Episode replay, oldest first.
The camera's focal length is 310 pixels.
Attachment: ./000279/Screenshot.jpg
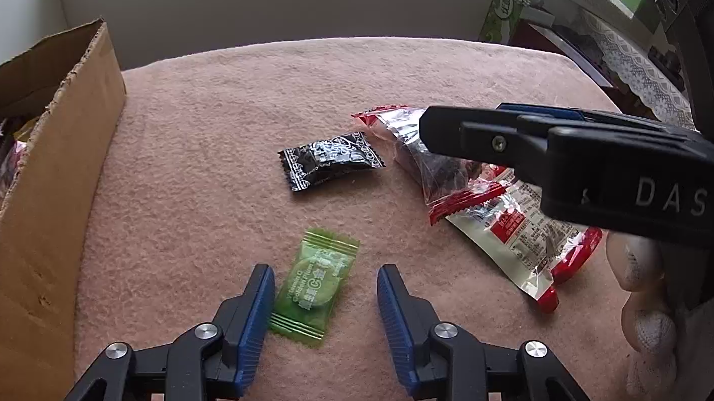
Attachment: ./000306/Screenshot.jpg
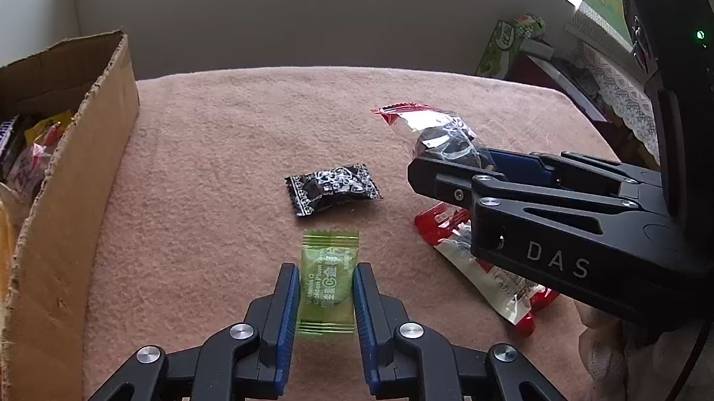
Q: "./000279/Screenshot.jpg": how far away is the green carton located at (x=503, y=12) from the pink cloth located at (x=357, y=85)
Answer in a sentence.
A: I'd say 81.3 centimeters.
